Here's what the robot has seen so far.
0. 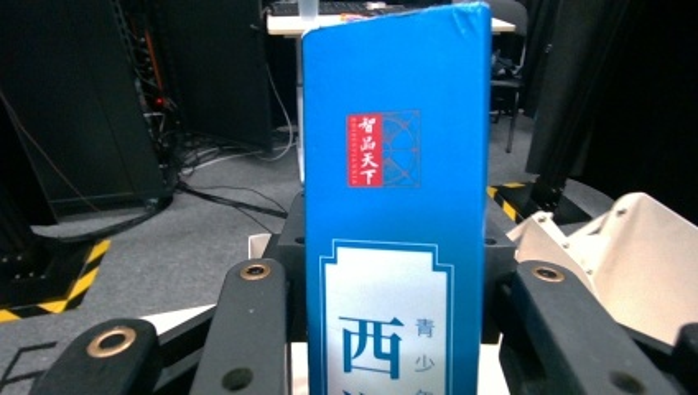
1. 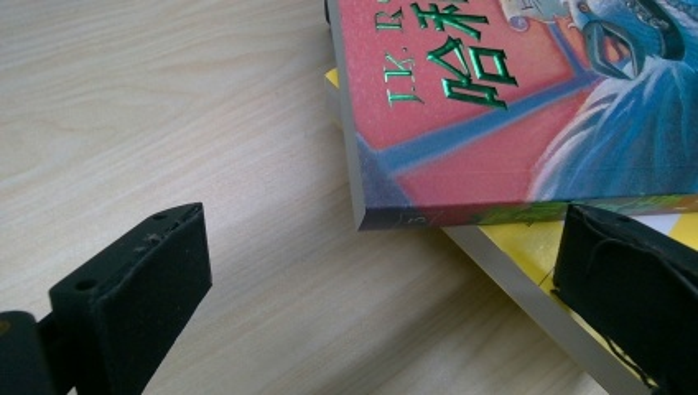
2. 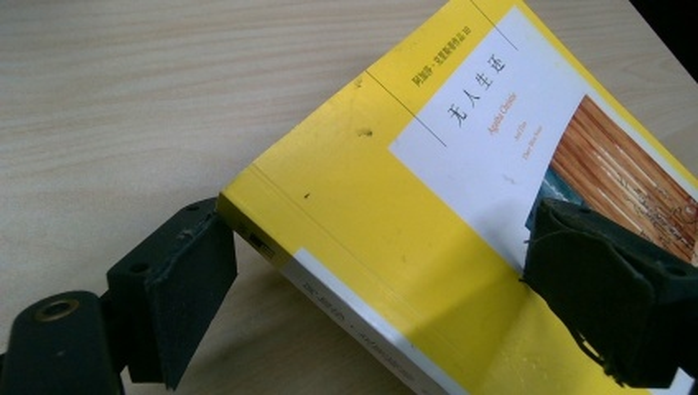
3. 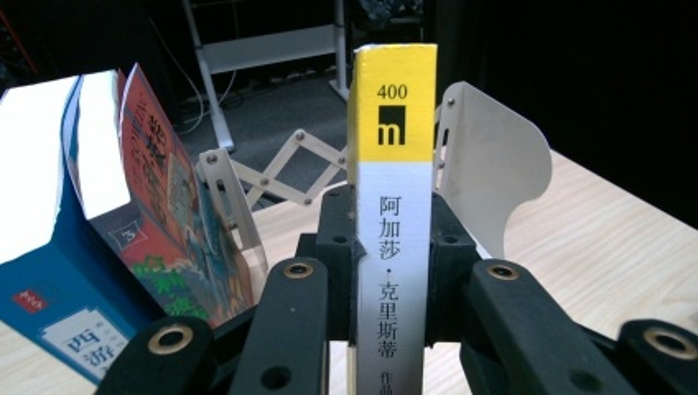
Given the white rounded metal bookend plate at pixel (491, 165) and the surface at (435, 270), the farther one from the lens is the white rounded metal bookend plate at pixel (491, 165).
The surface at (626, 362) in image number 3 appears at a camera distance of 2.3 inches.
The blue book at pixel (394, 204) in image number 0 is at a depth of 2.7 inches.
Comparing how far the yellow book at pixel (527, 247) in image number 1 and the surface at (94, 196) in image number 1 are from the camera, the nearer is the yellow book at pixel (527, 247) in image number 1.
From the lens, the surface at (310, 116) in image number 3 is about 75.6 inches away.
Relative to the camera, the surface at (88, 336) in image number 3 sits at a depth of 5.7 inches.
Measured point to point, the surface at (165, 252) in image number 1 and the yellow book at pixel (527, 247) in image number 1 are 3.5 inches apart.
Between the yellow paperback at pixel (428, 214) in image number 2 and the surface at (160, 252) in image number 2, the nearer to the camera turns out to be the surface at (160, 252) in image number 2.
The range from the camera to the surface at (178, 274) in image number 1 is 3.0 inches.
